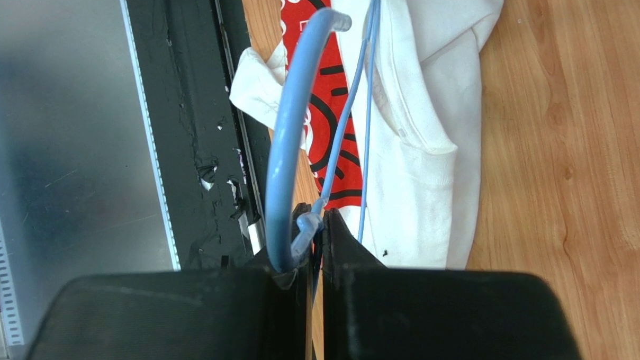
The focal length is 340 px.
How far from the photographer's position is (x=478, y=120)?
0.286 metres

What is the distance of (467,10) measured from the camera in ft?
0.861

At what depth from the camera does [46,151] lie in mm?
494

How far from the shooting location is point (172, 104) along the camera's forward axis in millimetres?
407

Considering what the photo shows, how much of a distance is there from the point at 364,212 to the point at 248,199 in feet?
0.461

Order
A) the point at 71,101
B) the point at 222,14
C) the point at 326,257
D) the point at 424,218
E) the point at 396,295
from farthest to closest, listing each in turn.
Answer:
the point at 71,101 > the point at 222,14 > the point at 424,218 > the point at 326,257 > the point at 396,295

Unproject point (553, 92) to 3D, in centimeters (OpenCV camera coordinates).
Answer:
(19.2, -7.2, 27.7)

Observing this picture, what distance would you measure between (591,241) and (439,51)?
0.199 meters

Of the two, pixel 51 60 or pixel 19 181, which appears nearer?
pixel 51 60

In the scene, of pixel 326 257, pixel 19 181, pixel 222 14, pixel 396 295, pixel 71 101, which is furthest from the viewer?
pixel 19 181

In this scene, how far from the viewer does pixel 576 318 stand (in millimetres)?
282

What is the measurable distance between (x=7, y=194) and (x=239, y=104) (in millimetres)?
468

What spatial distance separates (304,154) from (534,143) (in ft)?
0.687

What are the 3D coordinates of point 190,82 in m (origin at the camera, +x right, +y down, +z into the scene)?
(-0.152, -0.114, 0.399)

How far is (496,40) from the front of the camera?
0.288 m

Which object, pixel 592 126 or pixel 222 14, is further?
pixel 222 14

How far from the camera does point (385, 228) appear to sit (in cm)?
28.3

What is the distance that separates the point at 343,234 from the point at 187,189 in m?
0.341

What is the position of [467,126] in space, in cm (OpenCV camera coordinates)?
(12.3, -4.5, 28.4)

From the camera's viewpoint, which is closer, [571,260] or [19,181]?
[571,260]

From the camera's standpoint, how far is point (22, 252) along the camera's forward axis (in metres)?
0.530

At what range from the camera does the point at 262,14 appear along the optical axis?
14.32 inches

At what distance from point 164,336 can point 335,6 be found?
0.304 meters
